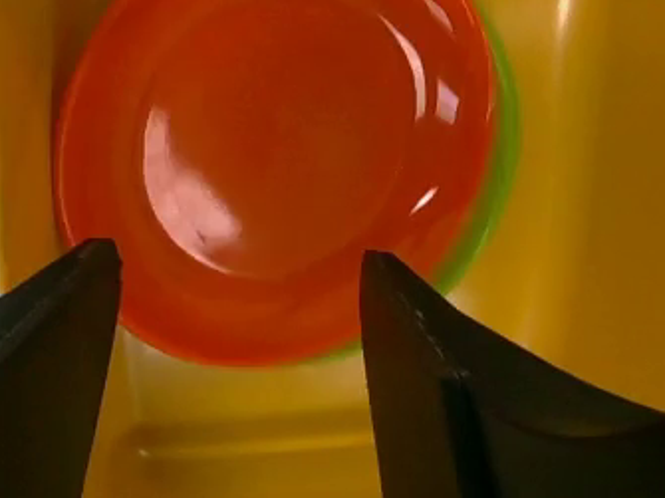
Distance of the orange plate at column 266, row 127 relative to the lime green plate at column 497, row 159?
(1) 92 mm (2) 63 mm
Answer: (1) 92 mm
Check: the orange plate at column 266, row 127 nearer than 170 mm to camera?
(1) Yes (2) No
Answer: (2) No
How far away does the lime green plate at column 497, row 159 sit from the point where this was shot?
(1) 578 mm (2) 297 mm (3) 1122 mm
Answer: (2) 297 mm
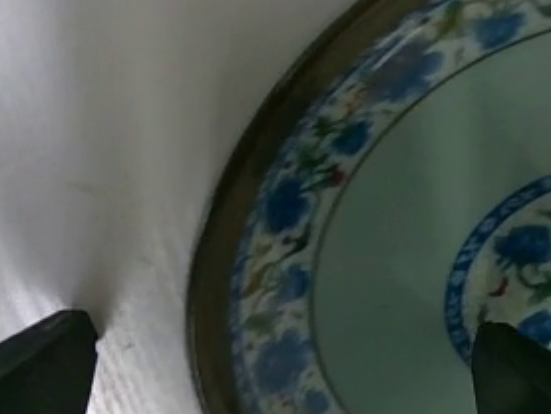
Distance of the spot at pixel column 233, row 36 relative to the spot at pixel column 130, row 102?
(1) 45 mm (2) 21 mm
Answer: (2) 21 mm
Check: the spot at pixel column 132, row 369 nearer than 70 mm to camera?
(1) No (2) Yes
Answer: (1) No
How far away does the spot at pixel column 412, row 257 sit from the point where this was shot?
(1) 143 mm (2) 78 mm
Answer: (1) 143 mm
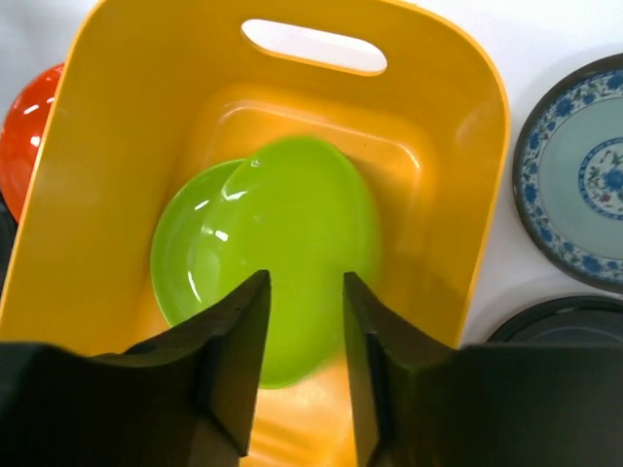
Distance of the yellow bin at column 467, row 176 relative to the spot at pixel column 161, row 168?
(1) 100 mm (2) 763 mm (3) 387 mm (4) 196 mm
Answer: (4) 196 mm
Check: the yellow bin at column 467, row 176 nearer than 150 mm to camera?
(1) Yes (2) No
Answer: (2) No
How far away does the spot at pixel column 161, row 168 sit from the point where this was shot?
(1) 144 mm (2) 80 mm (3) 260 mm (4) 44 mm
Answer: (3) 260 mm
